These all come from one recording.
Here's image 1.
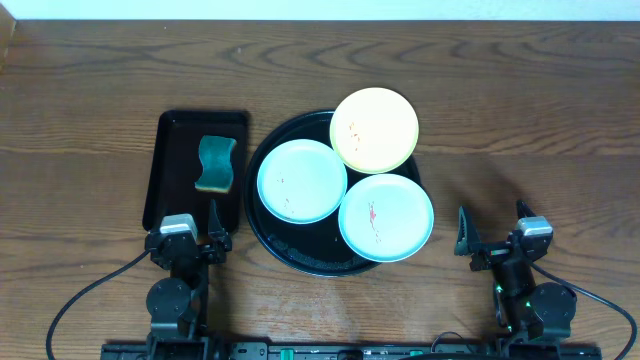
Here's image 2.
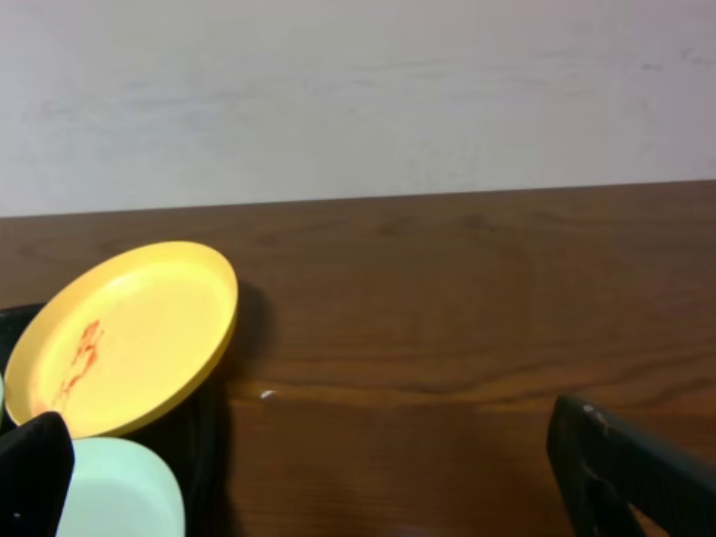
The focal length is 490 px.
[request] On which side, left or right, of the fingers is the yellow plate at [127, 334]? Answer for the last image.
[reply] left
